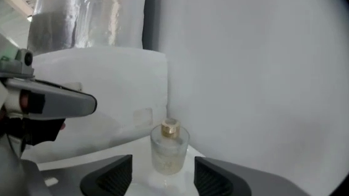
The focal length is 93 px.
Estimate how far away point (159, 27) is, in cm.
25.3
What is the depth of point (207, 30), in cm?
14.4
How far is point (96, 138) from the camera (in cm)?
19.9
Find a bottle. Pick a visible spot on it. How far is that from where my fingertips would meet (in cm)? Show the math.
Where the fingertips would meet: at (156, 155), depth ≈ 10.7 cm
Bottle: at (169, 150), depth ≈ 13.6 cm
Forward = object depth - fingertip depth = 13.6 - 10.7 = 2.9 cm
Right of the fingertips ≈ 1.7 cm
Down from the fingertips ≈ 0.6 cm
Straight-line distance = √(forward² + right² + down²) = √(2.9² + 1.7² + 0.6²) = 3.4 cm
